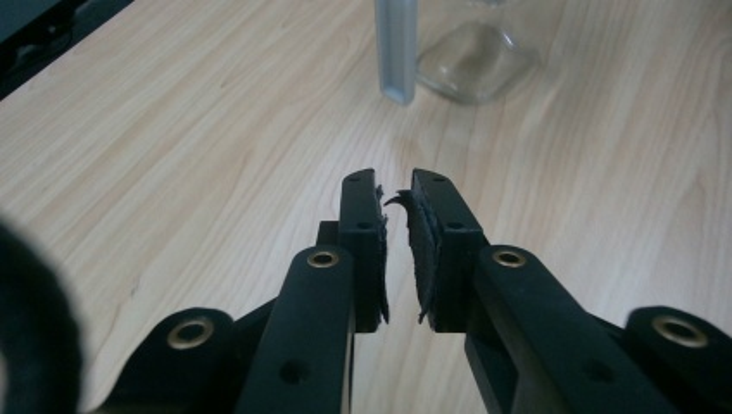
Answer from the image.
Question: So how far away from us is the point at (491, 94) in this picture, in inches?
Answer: 9 inches.

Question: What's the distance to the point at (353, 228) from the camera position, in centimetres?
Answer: 8 centimetres.

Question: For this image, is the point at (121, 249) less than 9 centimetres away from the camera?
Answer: No.

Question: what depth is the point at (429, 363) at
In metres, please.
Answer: 0.16 metres.

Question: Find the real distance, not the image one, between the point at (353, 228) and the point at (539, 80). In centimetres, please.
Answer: 21 centimetres.

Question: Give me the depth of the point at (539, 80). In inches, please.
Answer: 9 inches.

